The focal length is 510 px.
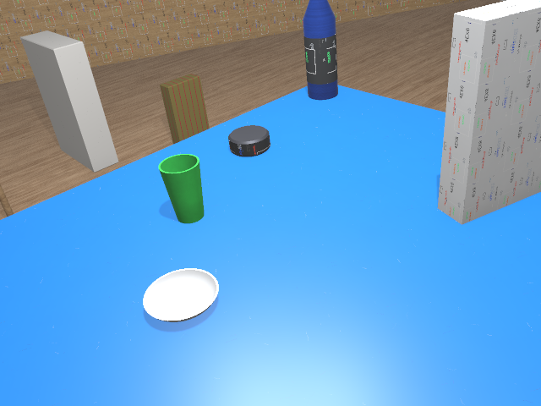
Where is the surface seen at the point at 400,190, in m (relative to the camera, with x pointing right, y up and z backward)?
(0.224, 0.021, -0.881)

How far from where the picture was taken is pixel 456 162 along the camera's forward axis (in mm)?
748

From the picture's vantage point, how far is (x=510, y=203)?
81.1cm

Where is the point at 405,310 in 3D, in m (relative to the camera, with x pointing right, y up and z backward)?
(0.171, -0.136, -0.646)

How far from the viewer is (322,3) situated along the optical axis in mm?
1157

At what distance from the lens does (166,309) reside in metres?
0.690

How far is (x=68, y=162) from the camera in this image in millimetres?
2702

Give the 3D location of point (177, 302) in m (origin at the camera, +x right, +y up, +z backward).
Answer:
(-0.127, -0.135, -0.699)

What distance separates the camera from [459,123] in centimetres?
71.6

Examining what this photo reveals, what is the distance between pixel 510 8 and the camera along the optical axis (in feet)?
2.134

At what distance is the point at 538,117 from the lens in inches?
29.23

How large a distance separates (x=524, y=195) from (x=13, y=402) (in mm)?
776

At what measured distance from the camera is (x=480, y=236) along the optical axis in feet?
2.473

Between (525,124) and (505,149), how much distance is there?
1.77 inches

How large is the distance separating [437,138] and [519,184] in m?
0.259
